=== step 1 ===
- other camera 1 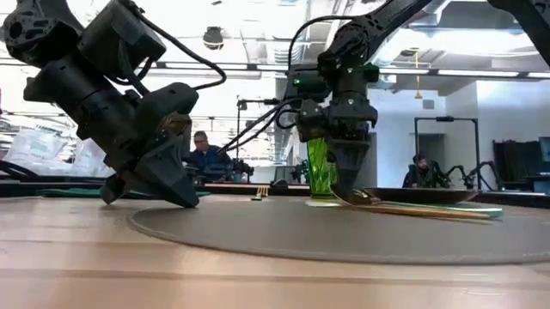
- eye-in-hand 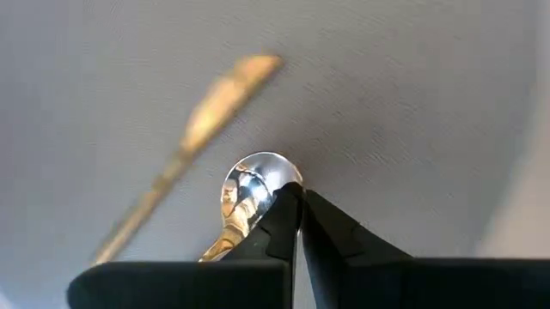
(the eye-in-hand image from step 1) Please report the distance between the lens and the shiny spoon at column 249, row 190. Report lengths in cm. 13.3
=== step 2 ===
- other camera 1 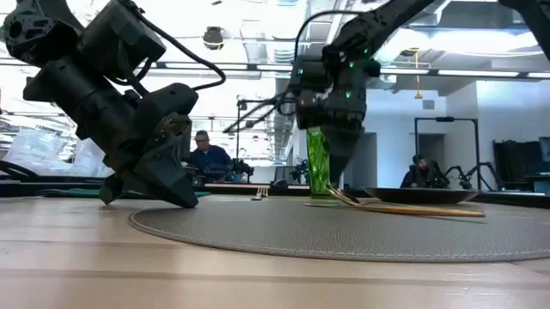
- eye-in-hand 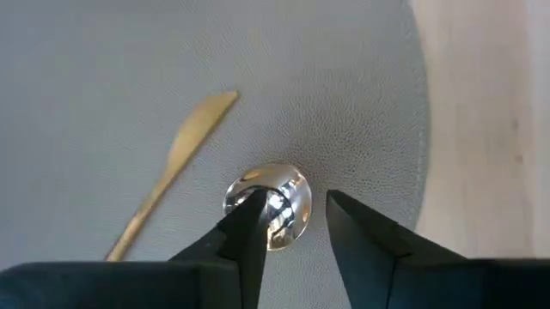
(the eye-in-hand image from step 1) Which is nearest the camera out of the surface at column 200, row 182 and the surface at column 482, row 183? surface at column 482, row 183
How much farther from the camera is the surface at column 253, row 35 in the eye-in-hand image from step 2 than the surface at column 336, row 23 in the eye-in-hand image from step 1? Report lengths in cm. 4.6
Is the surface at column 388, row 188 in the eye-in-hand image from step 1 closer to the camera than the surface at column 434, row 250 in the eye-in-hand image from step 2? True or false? False
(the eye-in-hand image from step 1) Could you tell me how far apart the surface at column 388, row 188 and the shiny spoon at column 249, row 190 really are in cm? 6.4
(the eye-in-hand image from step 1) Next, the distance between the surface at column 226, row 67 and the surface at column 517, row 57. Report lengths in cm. 11.4
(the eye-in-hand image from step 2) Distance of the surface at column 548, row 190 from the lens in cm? 13.7
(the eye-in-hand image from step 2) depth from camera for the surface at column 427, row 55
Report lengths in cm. 14.1
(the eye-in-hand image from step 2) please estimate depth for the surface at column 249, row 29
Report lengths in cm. 15.8
